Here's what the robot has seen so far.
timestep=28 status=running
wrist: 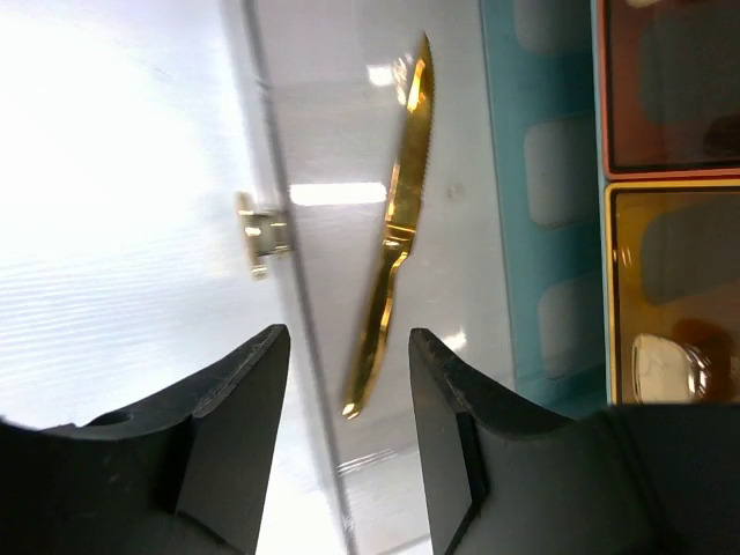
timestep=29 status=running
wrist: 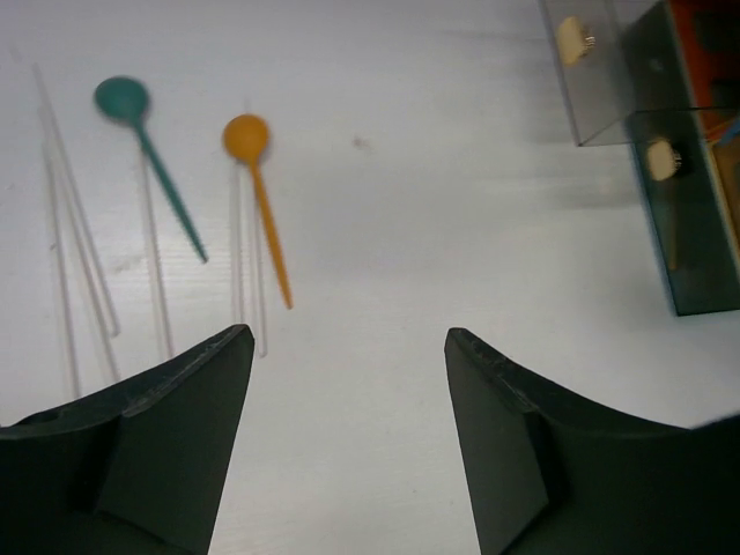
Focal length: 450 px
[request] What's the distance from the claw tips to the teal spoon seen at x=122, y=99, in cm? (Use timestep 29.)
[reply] 34.5 cm.
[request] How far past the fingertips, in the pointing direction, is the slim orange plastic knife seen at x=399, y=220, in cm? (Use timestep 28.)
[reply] 10.6 cm.
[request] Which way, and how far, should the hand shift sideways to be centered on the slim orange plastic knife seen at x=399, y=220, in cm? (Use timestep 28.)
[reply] 2.4 cm right.
